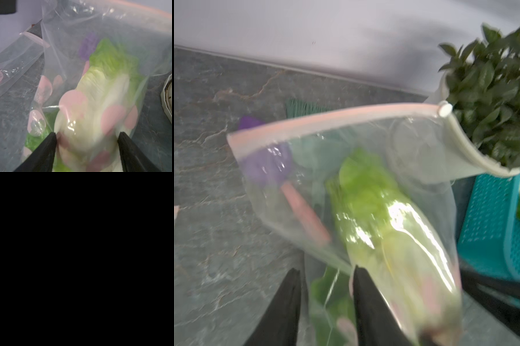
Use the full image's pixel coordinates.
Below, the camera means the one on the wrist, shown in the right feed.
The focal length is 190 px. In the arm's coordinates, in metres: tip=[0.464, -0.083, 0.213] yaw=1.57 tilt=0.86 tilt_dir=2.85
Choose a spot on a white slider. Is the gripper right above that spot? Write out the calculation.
White slider: at (444, 109)
Where the gripper would land: (278, 258)
Error right in the picture ≈ 0.167 m
Error up in the picture ≈ 0.160 m
Picture right, in the arm's axes = (cos(yaw), sin(yaw)) = (cos(1.57), sin(1.57)) = (0.001, 1.000)
Picture up, in the arm's axes = (-sin(yaw), cos(yaw)) = (-1.000, 0.001)
Move = error right * picture right + error up * picture up = 0.167 * (0.001, 1.000) + 0.160 * (-1.000, 0.001) = (-0.160, 0.167) m
Target = tip + move = (0.464, -0.083) + (-0.160, 0.167) = (0.304, 0.084) m
Distance to move = sqrt((-0.160)^2 + 0.167^2) = 0.231 m
Lined up (within 0.02 m)? 0.231 >= 0.02, so no
